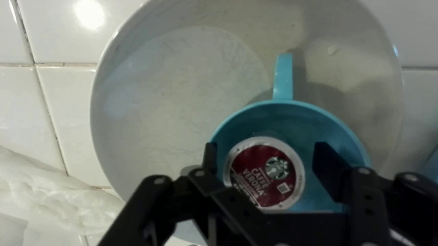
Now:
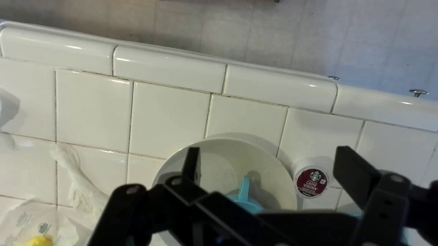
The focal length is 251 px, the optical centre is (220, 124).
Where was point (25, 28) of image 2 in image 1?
out of view
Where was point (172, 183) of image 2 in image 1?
on the gripper
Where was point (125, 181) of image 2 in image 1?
[49, 125]
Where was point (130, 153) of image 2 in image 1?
[37, 64]
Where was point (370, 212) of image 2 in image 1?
on the gripper
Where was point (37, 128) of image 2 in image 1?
out of view
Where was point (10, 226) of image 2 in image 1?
out of view
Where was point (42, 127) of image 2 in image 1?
out of view
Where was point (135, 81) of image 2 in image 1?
out of view
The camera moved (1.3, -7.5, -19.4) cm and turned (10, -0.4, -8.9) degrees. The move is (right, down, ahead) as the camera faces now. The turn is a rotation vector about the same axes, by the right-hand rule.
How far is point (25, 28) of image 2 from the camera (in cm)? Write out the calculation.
In image 1: out of view, so can't triangulate
Depth ≈ 34.5 cm
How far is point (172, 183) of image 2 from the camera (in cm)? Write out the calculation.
In image 1: it moves with the camera, so can't triangulate
Depth ≈ 11.3 cm
